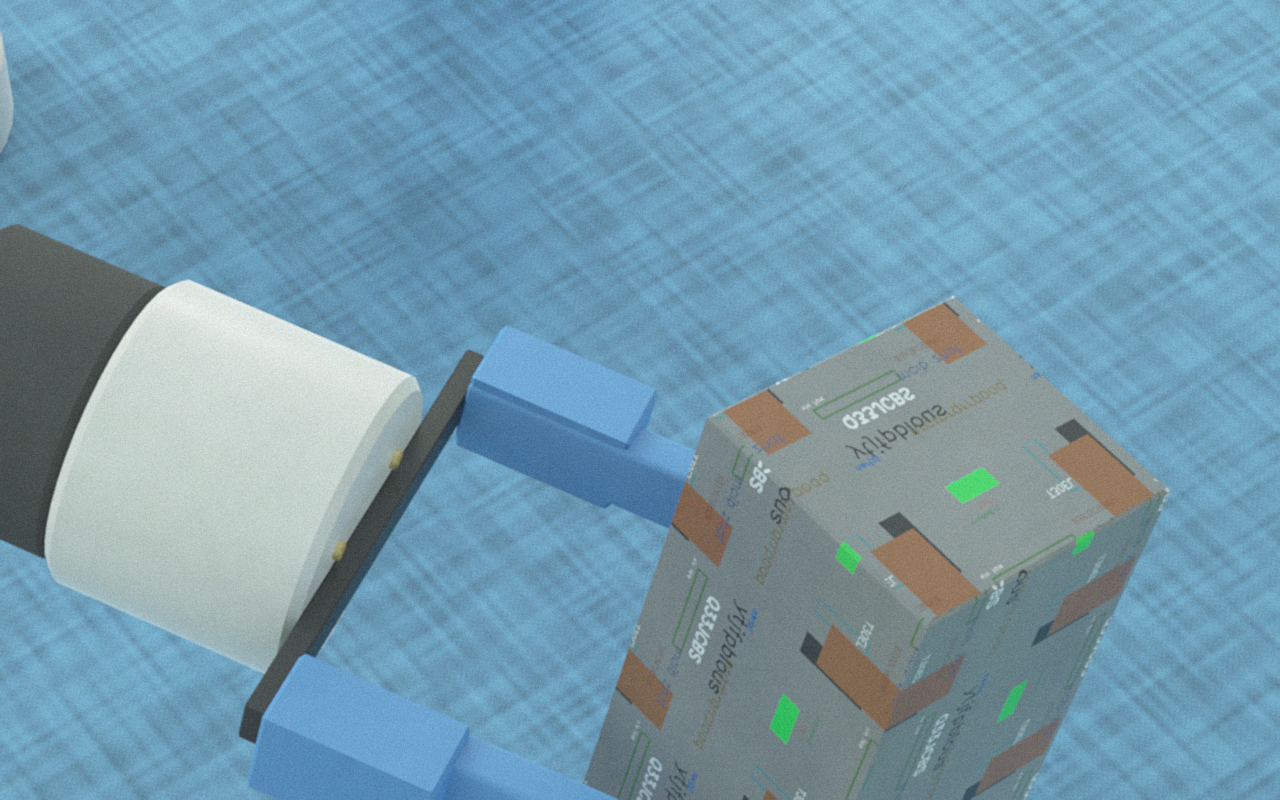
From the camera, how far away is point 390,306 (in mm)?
1189

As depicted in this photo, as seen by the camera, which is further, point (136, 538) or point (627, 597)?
point (627, 597)

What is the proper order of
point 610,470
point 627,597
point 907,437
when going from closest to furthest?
point 907,437 → point 610,470 → point 627,597

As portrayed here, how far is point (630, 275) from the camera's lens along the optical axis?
119.8 centimetres

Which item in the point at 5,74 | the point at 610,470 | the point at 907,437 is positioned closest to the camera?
the point at 907,437

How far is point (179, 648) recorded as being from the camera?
1.104 metres

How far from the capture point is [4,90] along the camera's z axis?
1218 mm

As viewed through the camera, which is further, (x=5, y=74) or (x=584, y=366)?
(x=5, y=74)

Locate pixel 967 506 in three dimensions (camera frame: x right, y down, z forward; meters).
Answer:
(0.069, 0.022, 0.798)

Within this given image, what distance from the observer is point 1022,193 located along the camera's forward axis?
1.221m

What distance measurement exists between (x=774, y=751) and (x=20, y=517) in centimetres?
18.5

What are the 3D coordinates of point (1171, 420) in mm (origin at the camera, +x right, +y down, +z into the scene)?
(163, 6, 1161)

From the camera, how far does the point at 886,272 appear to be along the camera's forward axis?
1199 millimetres

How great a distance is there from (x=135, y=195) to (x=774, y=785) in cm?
45.9

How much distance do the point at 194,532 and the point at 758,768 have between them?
13.8cm

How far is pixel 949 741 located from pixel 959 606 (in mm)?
59

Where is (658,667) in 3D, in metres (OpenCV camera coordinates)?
(0.004, 0.060, 0.846)

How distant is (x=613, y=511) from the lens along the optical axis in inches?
44.78

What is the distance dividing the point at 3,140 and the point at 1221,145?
397mm

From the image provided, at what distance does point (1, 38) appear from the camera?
1219mm

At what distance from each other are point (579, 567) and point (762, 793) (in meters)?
0.296

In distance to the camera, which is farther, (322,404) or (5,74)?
(5,74)

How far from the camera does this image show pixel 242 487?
84.9 cm
